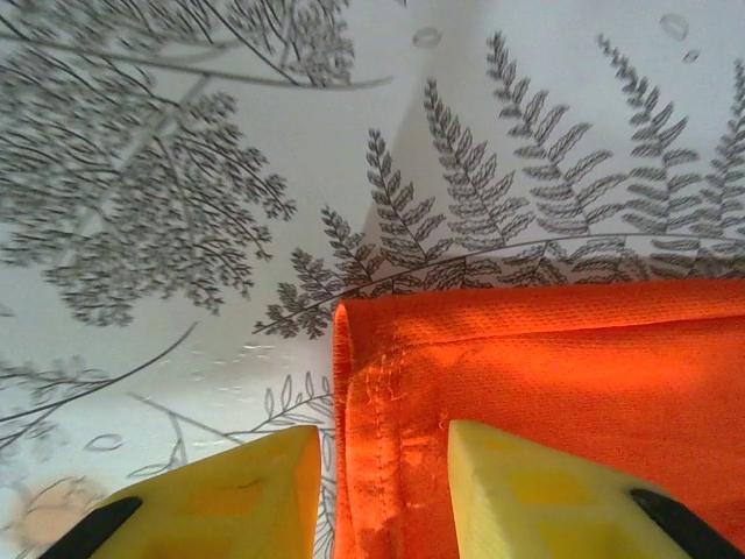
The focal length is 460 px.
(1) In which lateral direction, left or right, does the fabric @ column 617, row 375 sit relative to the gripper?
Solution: right
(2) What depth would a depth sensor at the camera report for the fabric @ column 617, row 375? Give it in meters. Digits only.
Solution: 0.128
